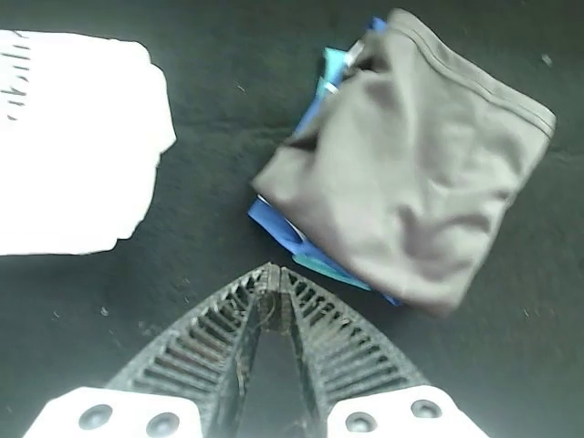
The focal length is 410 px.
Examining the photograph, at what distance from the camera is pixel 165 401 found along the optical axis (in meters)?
0.074

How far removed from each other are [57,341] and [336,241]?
0.198 metres

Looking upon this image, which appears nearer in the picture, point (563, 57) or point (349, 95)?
point (349, 95)

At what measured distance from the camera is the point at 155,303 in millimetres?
292

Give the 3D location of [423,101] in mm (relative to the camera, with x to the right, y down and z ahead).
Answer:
(96, -79, 293)

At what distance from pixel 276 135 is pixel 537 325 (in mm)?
282

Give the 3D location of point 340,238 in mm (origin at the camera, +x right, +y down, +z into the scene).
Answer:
(35, 17, 276)

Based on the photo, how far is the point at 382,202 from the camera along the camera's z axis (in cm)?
28.6

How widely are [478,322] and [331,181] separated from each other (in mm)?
192

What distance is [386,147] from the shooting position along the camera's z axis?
289 millimetres

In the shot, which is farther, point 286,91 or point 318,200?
point 286,91

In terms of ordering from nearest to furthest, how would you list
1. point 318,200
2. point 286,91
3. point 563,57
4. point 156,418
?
point 156,418, point 318,200, point 286,91, point 563,57

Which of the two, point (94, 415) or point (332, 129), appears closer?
point (94, 415)

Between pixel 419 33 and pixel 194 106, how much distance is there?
171mm

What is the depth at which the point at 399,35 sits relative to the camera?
0.955ft

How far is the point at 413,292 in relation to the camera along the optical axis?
0.927 feet

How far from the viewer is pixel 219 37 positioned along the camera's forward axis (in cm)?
32.5

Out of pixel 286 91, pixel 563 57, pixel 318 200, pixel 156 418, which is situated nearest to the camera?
pixel 156 418

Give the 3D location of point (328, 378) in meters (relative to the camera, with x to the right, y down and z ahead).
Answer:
(0.008, 0.035, 0.087)

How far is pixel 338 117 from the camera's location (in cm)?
28.4

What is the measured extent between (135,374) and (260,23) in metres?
0.310

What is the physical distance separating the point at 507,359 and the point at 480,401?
43 millimetres

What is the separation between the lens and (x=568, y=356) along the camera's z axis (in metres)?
0.369
